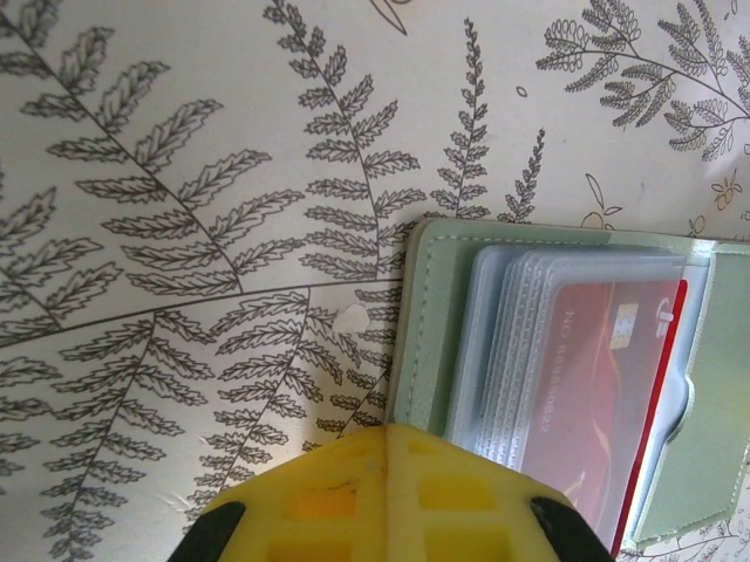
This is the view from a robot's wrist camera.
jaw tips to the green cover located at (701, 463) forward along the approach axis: 4.7 cm
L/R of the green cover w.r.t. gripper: right
